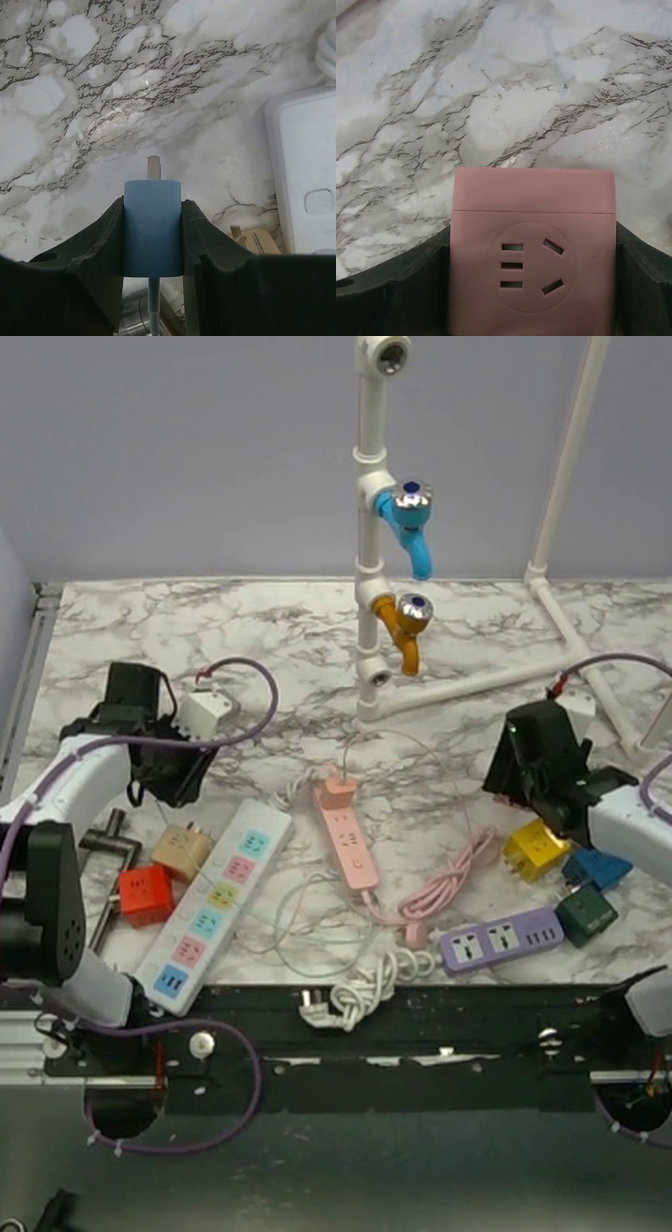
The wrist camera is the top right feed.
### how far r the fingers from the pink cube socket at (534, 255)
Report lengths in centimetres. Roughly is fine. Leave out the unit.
5

